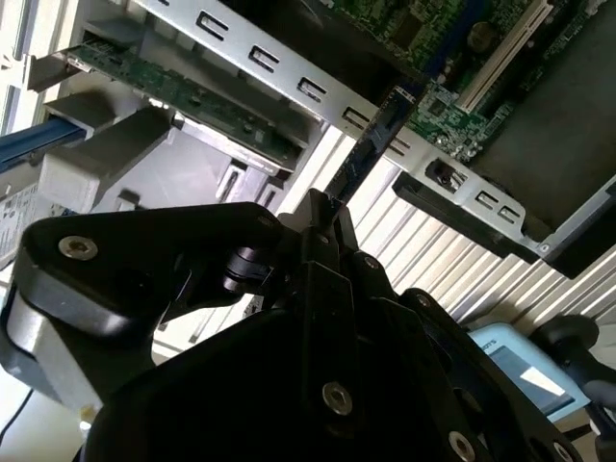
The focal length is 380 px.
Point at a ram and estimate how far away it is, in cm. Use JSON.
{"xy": [371, 144], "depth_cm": 14.2}
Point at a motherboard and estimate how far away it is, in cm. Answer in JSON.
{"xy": [462, 107], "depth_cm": 30.1}
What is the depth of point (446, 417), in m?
0.068
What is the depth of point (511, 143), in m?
0.303
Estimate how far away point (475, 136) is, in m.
0.326
